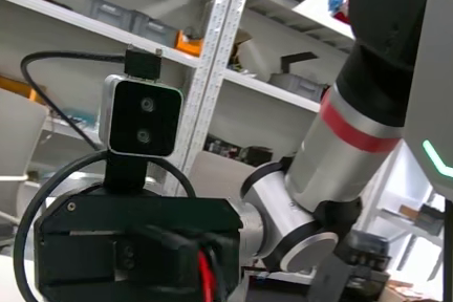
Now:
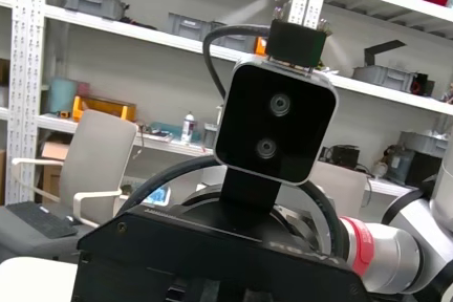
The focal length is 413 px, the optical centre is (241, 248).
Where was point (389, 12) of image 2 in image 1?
[304, 24]
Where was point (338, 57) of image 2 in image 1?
[256, 61]
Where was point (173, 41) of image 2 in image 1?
[90, 25]
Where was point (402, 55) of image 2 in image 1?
[314, 66]
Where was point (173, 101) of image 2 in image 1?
[88, 87]
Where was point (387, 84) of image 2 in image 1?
[300, 92]
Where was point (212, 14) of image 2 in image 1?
[133, 2]
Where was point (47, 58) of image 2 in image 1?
out of view
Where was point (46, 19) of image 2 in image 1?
out of view
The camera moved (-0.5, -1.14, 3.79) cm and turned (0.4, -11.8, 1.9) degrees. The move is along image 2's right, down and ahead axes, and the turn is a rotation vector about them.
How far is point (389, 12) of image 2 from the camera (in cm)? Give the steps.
In image 1: (304, 24)
Lens distortion: small
Corrected for the turn = (304, 24) rotated by (-0.4, 11.8, -1.9) degrees = (387, 12)
Shift in x = 387 − 389 = -2 px, too small to triangulate
Depth by eye ≈ 253.5 cm
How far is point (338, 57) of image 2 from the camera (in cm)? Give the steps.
In image 1: (256, 61)
Lens distortion: small
Corrected for the turn = (256, 61) rotated by (-0.4, 11.8, -1.9) degrees = (336, 58)
Shift in x = 336 − 338 = -2 px, too small to triangulate
Depth by eye ≈ 278.8 cm
